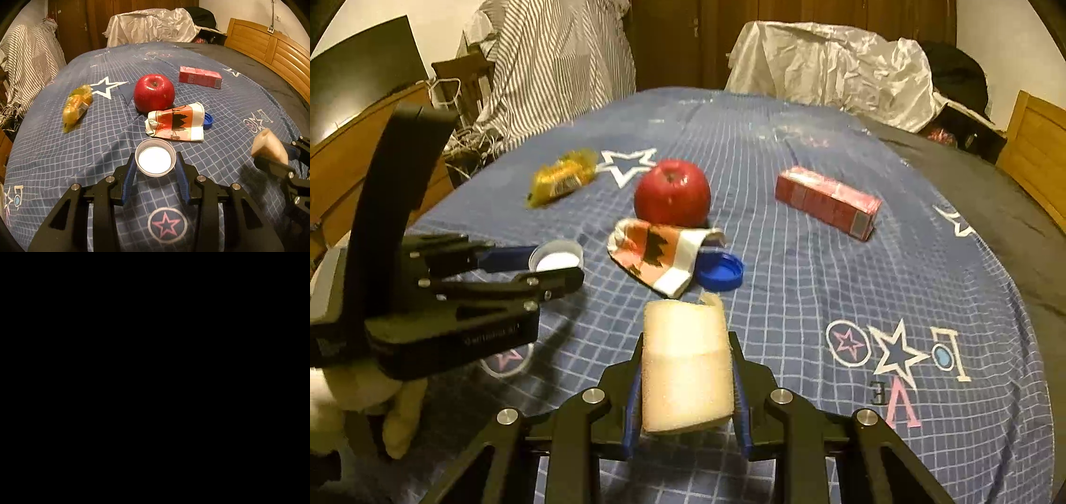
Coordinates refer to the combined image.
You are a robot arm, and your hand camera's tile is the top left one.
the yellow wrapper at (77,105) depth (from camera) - 186 millimeters
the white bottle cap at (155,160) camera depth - 112 millimeters
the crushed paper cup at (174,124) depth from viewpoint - 168 millimeters
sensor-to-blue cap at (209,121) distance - 189 millimeters
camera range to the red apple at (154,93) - 186 millimeters
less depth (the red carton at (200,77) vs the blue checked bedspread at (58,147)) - the blue checked bedspread
